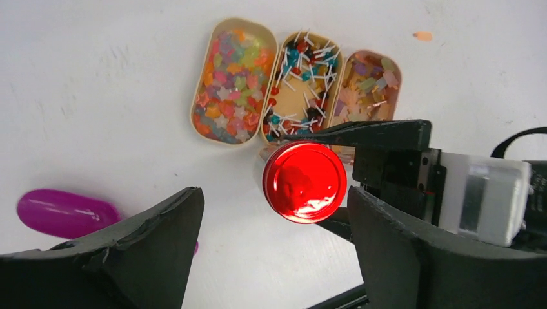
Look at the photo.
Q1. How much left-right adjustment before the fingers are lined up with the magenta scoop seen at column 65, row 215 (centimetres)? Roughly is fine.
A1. left: 28 cm

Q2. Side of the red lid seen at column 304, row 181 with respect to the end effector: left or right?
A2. right

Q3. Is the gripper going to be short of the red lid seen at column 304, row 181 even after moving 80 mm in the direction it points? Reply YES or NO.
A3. NO

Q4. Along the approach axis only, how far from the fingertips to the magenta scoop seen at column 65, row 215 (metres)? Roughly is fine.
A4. 0.09 m

